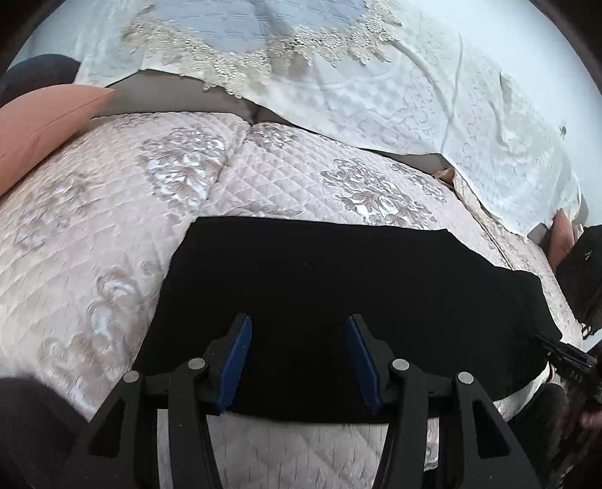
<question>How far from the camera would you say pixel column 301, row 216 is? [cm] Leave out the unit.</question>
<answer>24.6</answer>
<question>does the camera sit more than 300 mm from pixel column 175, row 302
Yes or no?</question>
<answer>no</answer>
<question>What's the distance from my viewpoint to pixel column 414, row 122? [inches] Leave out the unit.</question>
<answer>17.7</answer>
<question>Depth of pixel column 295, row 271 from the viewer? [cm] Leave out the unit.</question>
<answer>18.6</answer>
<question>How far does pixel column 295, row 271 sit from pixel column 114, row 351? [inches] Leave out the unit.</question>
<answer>6.1</answer>
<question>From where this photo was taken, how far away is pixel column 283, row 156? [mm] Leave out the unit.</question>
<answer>356</answer>
